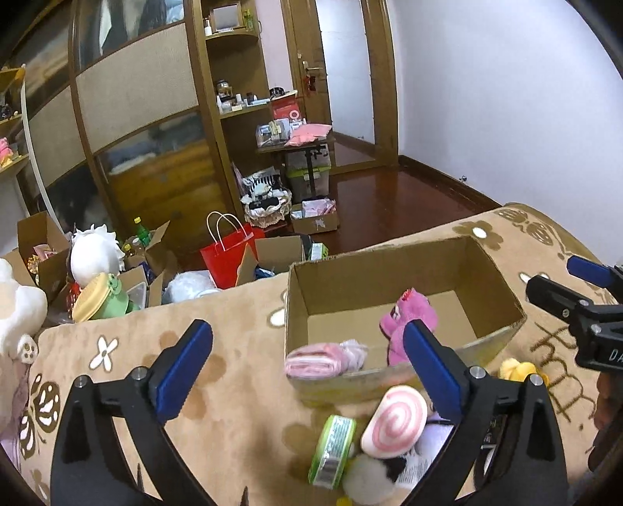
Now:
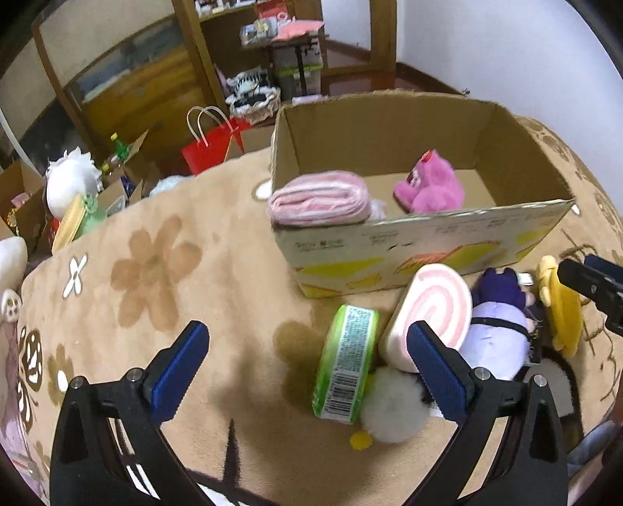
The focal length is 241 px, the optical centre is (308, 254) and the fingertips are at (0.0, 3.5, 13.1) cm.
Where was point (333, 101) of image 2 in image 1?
[332, 259]
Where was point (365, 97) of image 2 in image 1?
[358, 253]
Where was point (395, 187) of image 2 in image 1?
[381, 319]
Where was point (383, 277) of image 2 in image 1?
[363, 395]
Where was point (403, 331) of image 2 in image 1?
[372, 435]
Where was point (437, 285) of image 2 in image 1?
[400, 402]
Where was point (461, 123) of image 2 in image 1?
[438, 261]
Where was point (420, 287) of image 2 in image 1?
[387, 403]
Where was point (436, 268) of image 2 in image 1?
[400, 389]
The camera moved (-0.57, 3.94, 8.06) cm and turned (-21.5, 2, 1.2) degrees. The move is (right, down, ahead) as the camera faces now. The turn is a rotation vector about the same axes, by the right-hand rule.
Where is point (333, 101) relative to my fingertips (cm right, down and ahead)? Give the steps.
In image 1: (332, 259)
Lens distortion: too large to triangulate
Estimated depth: about 18.3 cm
Right of the camera: about 2.2 cm
Down from the camera: about -13.7 cm
From the fingertips = (right, down, depth) - fingertips = (2.2, -13.7, 18.3) - (0.0, 3.5, 13.1) = (2.2, -17.2, 5.2) cm
Is that point where the fingertips would close? no
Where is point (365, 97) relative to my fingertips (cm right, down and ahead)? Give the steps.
In image 1: (358, 253)
Lens distortion: too large to triangulate
Estimated depth: about 17.9 cm
Right of the camera: about 5.1 cm
Down from the camera: about -14.2 cm
From the fingertips = (right, down, depth) - fingertips = (5.1, -14.2, 17.9) - (0.0, 3.5, 13.1) = (5.1, -17.7, 4.8) cm
Is that point where the fingertips would close? no
